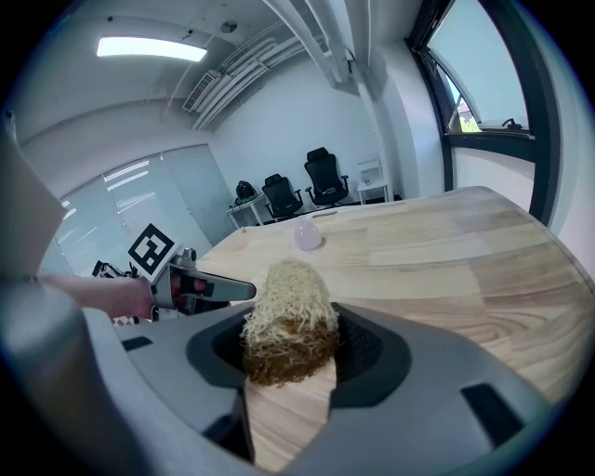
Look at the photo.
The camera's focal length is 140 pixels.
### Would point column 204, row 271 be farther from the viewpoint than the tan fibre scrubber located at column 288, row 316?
yes

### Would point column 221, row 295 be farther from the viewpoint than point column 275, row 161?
no

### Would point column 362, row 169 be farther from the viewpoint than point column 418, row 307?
yes

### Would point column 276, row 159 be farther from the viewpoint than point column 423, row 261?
yes

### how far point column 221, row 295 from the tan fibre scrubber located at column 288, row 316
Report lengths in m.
They're about 0.144 m apart.

